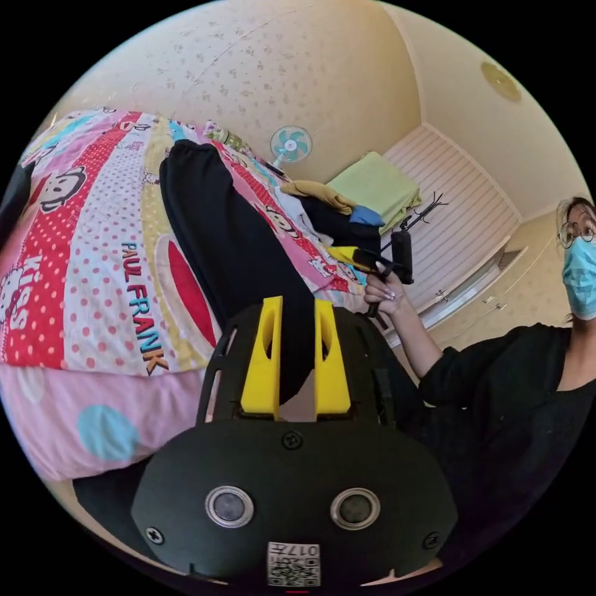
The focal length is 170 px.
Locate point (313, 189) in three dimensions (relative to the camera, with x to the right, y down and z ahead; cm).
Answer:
(6.4, -58.6, 78.3)

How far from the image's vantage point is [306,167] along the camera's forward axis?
6.331 feet

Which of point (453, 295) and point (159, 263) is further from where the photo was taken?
point (453, 295)

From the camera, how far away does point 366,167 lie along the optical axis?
216.2 cm

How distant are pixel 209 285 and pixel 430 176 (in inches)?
139.94

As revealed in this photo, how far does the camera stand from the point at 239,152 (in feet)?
3.685

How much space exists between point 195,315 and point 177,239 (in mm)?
153

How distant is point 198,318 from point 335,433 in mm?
237

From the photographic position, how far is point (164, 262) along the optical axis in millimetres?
217

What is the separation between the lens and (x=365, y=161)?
2151mm

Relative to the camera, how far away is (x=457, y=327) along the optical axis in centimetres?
123.1

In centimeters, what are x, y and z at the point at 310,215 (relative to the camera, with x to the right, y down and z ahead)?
(4.4, -44.3, 81.1)

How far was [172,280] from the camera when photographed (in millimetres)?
216

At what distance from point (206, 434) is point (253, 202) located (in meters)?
0.782

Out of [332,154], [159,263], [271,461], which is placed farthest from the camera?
[332,154]

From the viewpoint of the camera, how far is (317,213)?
2.659ft

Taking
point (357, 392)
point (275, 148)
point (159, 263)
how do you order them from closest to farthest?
point (357, 392), point (159, 263), point (275, 148)

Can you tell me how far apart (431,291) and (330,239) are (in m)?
2.572

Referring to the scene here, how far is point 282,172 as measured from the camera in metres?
1.524

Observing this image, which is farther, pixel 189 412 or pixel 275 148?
pixel 275 148

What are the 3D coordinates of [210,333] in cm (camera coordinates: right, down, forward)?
(-12.8, 4.0, 22.5)

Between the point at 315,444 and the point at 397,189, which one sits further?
the point at 397,189

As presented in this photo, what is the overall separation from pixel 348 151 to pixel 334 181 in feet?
1.807
